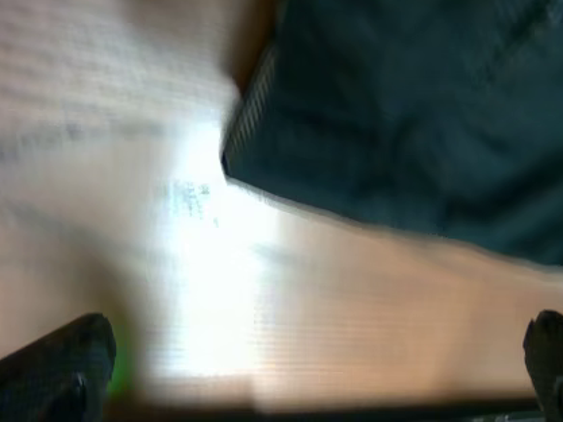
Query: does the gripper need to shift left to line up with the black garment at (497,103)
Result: No.
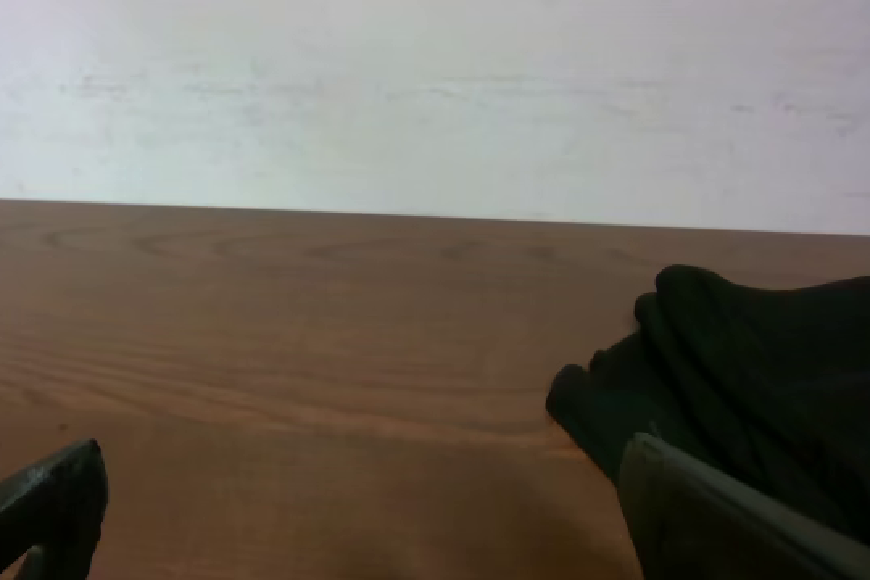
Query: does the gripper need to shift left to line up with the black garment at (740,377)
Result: No.
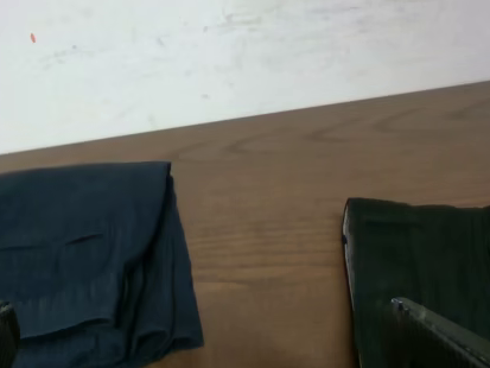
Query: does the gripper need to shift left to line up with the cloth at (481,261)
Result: No.
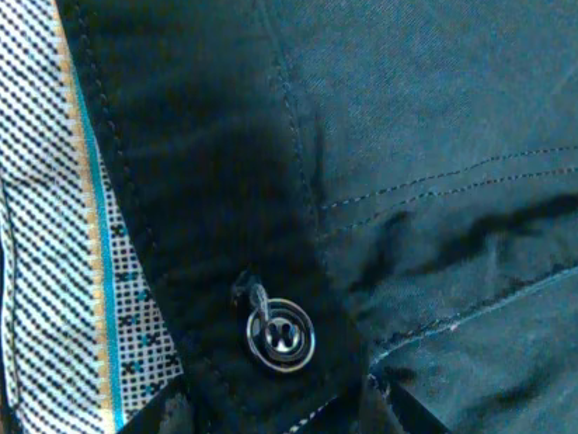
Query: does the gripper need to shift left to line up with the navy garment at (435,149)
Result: No.
